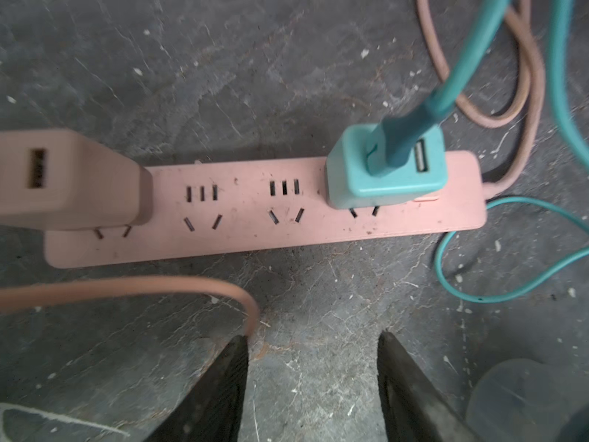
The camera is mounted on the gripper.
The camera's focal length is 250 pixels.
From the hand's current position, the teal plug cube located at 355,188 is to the right.
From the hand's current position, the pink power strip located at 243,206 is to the left.
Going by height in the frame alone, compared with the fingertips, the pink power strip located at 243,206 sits higher.
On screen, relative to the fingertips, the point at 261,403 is lower.
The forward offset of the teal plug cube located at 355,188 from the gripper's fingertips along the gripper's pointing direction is 2.1 centimeters.
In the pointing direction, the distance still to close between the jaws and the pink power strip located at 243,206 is 5.1 centimeters.
